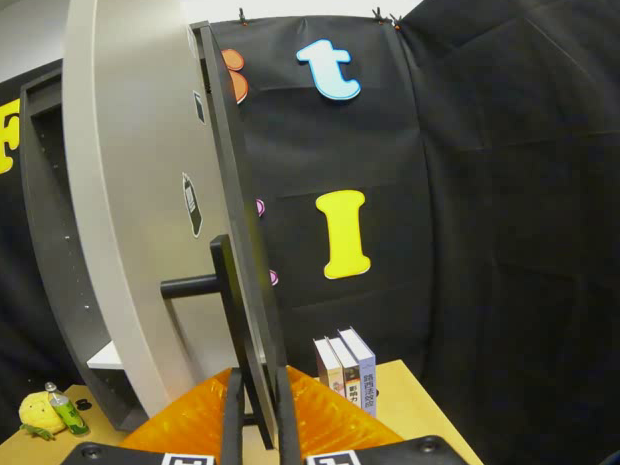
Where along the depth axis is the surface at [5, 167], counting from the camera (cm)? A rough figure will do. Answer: 72
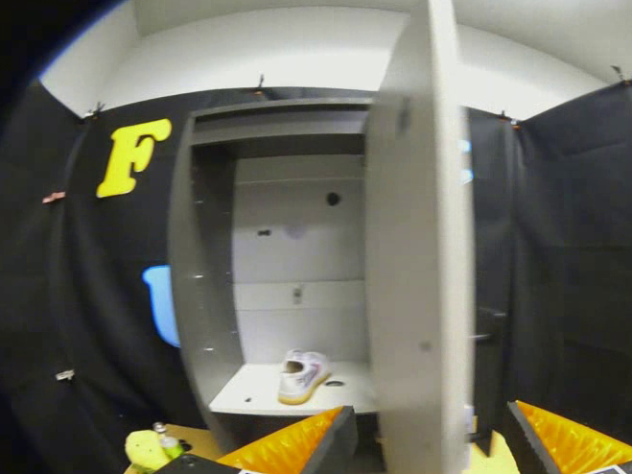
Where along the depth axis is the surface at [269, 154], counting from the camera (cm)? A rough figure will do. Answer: 77
